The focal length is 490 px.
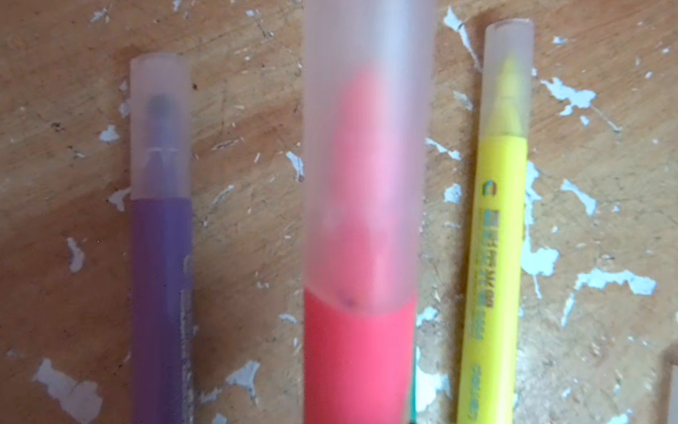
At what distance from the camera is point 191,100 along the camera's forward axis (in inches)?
5.57

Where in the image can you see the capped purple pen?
(163,359)

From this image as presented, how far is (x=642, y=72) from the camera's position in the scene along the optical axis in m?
0.176

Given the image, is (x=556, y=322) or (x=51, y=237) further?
(x=556, y=322)

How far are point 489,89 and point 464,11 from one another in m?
0.029

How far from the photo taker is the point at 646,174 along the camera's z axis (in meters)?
0.174

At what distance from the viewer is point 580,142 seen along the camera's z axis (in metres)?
0.169

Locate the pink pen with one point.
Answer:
(357, 374)

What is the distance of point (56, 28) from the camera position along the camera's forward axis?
5.28 inches

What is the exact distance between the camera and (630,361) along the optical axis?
0.170 metres

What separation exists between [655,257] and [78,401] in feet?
0.614

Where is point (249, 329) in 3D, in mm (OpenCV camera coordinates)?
(-25, 31, 143)

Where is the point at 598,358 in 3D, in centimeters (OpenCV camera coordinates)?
(8.7, 4.5, 16.8)

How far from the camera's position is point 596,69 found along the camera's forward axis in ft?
0.563

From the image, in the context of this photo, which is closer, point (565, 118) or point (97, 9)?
point (97, 9)

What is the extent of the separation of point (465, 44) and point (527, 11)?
0.027 m

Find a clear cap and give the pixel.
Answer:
(367,131)

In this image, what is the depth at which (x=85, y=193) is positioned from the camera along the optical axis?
5.31 inches

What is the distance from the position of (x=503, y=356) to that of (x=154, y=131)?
0.114m
